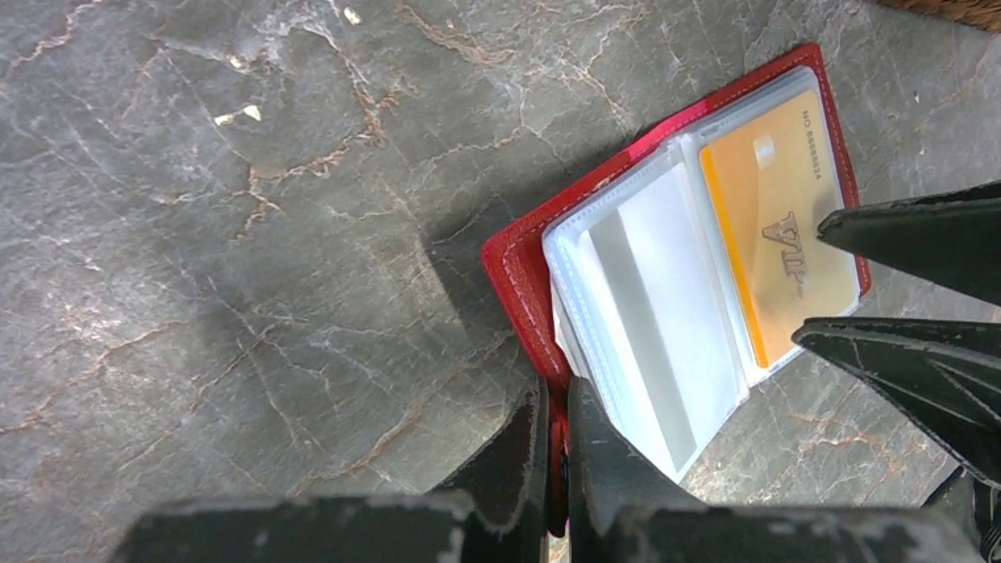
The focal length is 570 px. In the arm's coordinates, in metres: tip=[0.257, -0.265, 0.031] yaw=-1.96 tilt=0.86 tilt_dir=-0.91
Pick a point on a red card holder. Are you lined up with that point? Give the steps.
Red card holder: pixel (514, 263)
Going straight down, the gripper lands at: (522, 370)
Gap right in the picture ≈ -0.014 m
Gap up in the picture ≈ 0.034 m
Picture right, in the arm's axes = (cos(yaw), sin(yaw)) = (cos(-1.96), sin(-1.96)) = (-0.379, -0.925)
Picture up, in the arm's axes = (-sin(yaw), cos(yaw)) = (0.925, -0.379)
Move = gap right × picture right + gap up × picture up = -0.014 × (-0.379, -0.925) + 0.034 × (0.925, -0.379) = (0.037, 0.000) m
New position = tip + move = (0.257, -0.265) + (0.037, 0.000) = (0.294, -0.265) m
Length of the move = √(0.037² + 0.000²) = 0.037 m
Lined up (within 0.02 m)? 0.037 ≥ 0.02, so no
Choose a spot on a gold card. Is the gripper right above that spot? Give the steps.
Gold card: pixel (769, 172)
Going straight down, the gripper lands at: (522, 370)
Gap right in the picture ≈ 0.087 m
Gap up in the picture ≈ 0.059 m
Picture right, in the arm's axes = (cos(yaw), sin(yaw)) = (cos(-1.96), sin(-1.96)) = (-0.379, -0.925)
Picture up, in the arm's axes = (-sin(yaw), cos(yaw)) = (0.925, -0.379)
Move = gap right × picture right + gap up × picture up = 0.087 × (-0.379, -0.925) + 0.059 × (0.925, -0.379) = (0.022, -0.103) m
New position = tip + move = (0.257, -0.265) + (0.022, -0.103) = (0.279, -0.368) m
Length of the move = √(0.022² + (-0.103)²) = 0.105 m
Lined up (within 0.02 m)? 0.105 ≥ 0.02, so no
